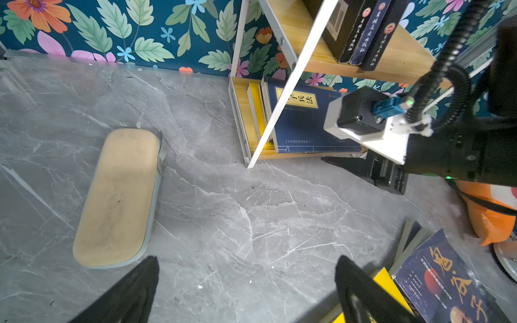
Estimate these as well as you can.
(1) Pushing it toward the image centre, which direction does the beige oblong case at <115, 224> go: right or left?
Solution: right
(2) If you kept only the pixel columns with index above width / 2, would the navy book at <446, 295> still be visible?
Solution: yes
